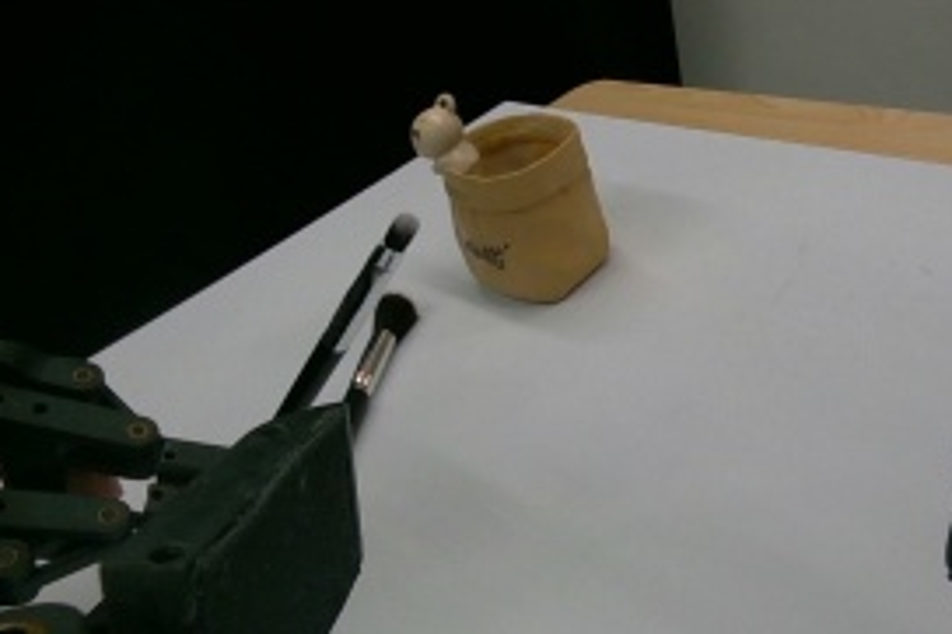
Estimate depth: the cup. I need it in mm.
369 mm

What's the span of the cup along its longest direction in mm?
105 mm

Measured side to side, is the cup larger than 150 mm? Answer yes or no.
no

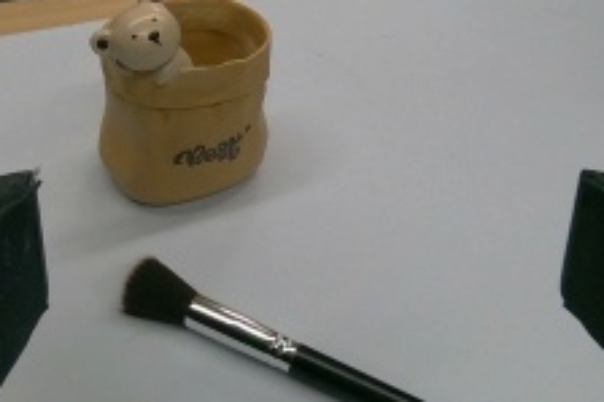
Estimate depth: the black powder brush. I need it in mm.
218 mm

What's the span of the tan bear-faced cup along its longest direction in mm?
100 mm

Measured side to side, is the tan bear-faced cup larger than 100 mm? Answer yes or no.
no

